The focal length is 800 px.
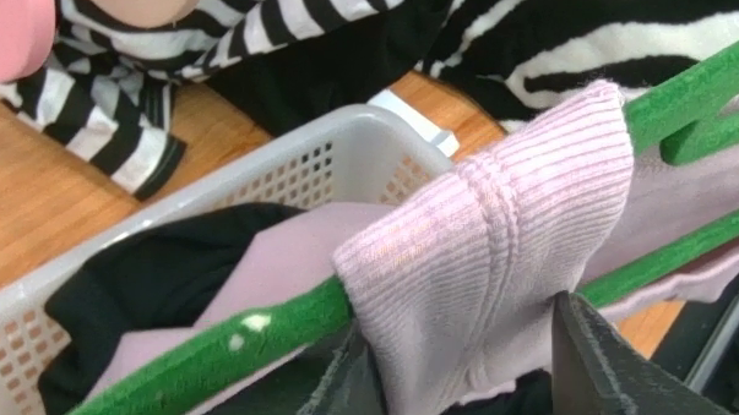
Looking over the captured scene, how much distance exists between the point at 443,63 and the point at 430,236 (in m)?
0.676

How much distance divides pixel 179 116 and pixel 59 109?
11.2 centimetres

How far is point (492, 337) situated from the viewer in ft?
0.453

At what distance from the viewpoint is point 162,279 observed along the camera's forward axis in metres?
0.466

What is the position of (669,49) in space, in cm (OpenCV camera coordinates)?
(25.4, -13.4, 64.8)

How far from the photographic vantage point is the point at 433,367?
0.135 m

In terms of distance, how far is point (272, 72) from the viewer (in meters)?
0.638

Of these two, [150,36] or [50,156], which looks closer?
[150,36]

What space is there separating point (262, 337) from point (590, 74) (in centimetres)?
62.8

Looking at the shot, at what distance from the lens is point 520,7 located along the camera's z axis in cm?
69.5

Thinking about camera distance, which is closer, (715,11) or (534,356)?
(534,356)

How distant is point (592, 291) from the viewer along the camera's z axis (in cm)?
19.9

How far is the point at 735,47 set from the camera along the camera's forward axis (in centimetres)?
13.1

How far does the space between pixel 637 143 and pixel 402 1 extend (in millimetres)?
420

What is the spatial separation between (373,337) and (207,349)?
0.025m

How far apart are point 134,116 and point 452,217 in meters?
0.555

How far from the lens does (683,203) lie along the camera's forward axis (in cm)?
19.4

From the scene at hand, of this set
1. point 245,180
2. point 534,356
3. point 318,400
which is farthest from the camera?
point 245,180

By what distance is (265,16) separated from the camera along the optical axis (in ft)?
1.768

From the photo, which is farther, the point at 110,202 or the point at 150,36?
the point at 110,202

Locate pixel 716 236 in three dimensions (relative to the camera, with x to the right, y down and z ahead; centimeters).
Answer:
(10.5, 0.9, 22.9)

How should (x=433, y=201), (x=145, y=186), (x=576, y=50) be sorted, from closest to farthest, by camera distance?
(x=433, y=201)
(x=145, y=186)
(x=576, y=50)

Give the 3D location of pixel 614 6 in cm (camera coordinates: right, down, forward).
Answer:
(20.9, -17.1, 65.7)
